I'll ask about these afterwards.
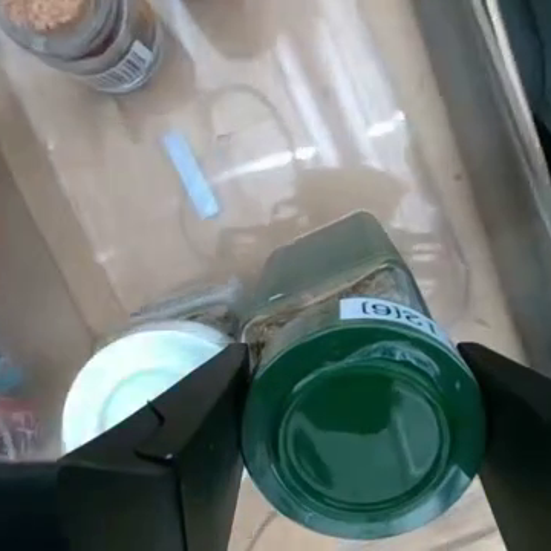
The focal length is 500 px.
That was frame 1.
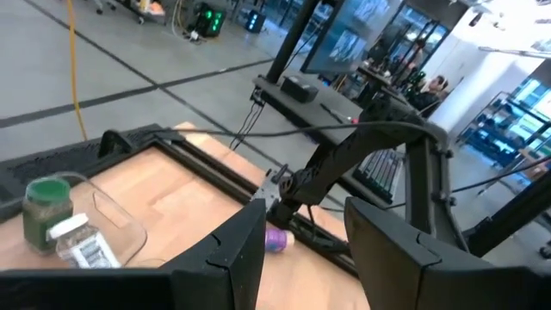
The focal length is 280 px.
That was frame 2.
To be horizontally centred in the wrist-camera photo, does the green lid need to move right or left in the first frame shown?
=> left
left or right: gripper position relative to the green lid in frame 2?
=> right
